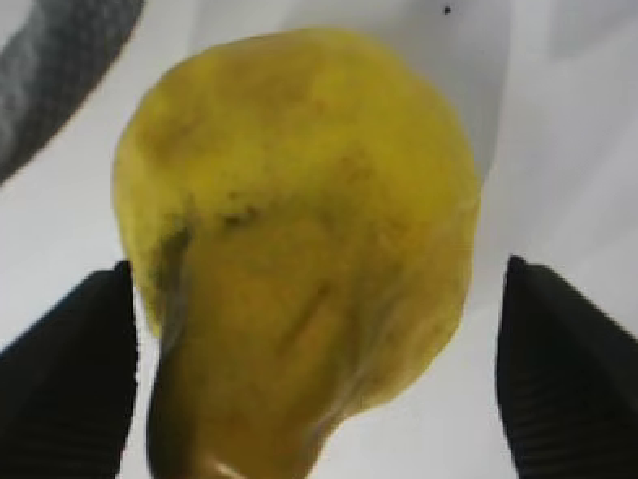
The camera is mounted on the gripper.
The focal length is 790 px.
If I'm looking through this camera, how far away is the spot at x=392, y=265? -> Somewhere near 122 mm.
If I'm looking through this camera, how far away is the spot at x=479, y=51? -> Somewhere near 172 mm.
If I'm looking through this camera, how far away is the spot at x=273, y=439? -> Somewhere near 105 mm.
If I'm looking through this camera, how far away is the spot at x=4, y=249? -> Somewhere near 203 mm.
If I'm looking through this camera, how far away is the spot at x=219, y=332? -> Somewhere near 109 mm.
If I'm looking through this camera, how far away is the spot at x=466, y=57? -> Somewhere near 172 mm.
